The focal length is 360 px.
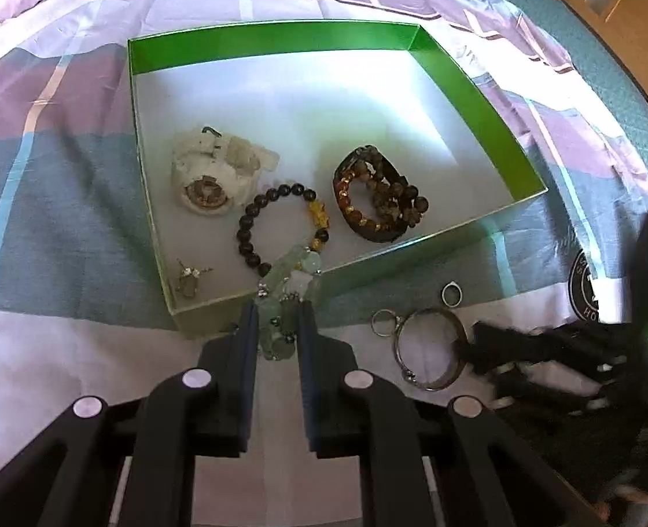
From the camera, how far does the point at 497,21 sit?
20.11 inches

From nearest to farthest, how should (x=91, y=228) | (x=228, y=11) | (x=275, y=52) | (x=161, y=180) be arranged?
(x=91, y=228) < (x=161, y=180) < (x=275, y=52) < (x=228, y=11)

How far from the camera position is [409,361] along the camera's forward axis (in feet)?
0.766

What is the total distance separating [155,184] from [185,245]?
5.4cm

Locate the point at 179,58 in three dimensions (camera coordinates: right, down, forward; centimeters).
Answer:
(-10.8, -15.6, 22.3)

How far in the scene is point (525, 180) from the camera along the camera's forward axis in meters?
0.251

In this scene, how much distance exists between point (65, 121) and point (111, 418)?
28.0cm

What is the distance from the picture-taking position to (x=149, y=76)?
0.733 feet

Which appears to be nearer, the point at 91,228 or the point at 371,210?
the point at 91,228

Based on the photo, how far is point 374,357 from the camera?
0.749 feet

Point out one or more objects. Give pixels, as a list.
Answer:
- silver bangle (430,345)
- pale green bead bracelet (289,284)

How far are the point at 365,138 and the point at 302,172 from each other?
0.073m

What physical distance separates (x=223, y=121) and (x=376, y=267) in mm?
173

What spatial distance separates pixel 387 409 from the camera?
74 mm

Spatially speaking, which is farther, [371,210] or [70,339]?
[371,210]

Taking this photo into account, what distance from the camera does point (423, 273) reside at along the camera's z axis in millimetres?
261

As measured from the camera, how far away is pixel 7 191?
190mm

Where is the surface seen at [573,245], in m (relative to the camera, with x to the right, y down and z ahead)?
(0.256, -0.009, 0.297)
